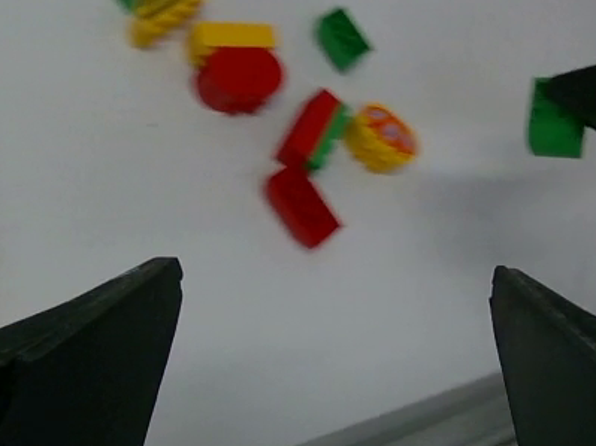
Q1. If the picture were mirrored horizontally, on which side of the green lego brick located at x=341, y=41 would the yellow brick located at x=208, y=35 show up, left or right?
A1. right

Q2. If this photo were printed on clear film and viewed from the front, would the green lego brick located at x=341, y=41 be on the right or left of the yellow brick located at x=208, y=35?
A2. right

